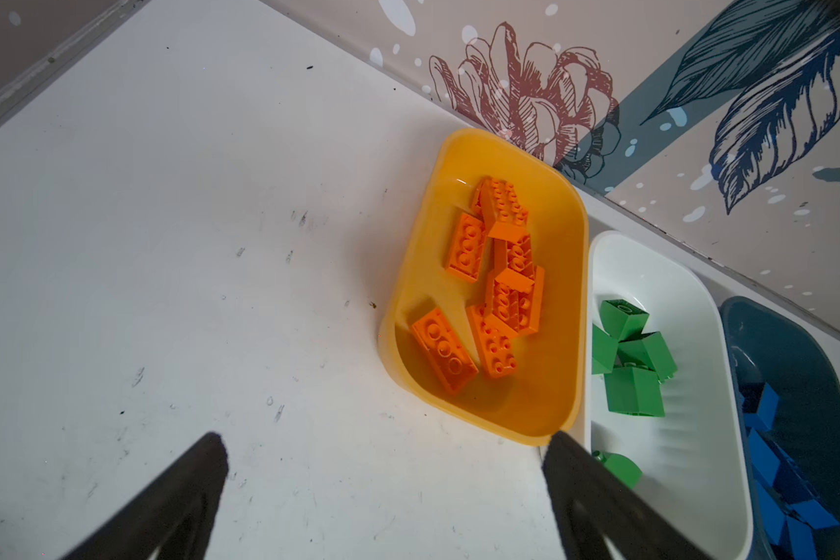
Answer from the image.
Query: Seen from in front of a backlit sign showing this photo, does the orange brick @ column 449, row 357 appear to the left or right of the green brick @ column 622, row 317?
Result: left
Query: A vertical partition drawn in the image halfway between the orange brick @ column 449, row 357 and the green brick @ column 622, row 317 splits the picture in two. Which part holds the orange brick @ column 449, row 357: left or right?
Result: left
